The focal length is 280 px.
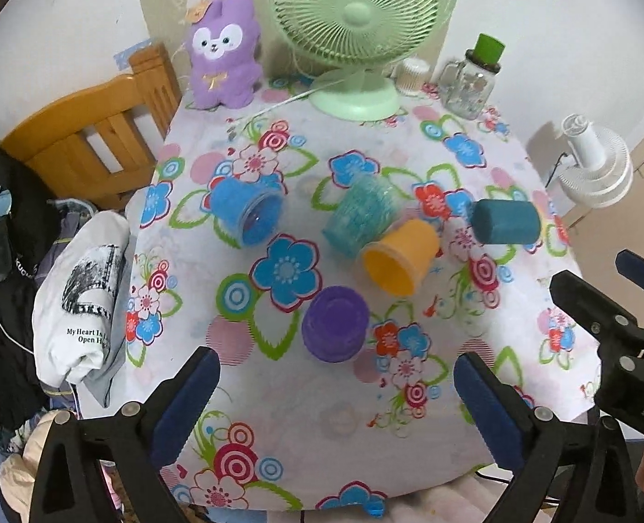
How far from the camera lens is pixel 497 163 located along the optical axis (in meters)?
0.42

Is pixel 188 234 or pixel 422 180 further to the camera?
pixel 422 180

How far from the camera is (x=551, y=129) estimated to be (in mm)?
620

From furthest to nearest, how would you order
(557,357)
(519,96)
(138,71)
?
(519,96) > (138,71) > (557,357)

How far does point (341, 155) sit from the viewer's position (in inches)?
15.92

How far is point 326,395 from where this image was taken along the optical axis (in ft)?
0.91

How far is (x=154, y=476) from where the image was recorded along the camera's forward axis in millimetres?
44

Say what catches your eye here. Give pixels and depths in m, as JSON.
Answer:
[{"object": "small white cup", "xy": [413, 74], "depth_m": 0.439}, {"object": "wooden chair", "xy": [123, 134], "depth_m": 0.499}, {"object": "blue cup", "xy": [247, 212], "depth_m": 0.279}, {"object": "green table fan", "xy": [355, 31], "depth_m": 0.257}, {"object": "floral tablecloth", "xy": [286, 408], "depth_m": 0.269}, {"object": "purple cup", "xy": [335, 325], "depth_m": 0.229}]

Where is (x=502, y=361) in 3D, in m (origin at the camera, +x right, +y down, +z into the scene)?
(0.228, 0.126, 0.289)

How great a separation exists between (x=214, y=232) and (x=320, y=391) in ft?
0.77

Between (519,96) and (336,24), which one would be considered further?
(519,96)

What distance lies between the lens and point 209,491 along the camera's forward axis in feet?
0.72

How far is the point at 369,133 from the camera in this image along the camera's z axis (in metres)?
0.43

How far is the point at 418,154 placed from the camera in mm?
416

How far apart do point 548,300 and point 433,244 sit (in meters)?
0.23

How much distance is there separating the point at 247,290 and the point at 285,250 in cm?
6.7

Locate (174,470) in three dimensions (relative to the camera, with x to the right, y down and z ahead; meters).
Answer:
(-0.176, 0.240, 0.227)

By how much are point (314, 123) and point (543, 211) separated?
0.44 metres
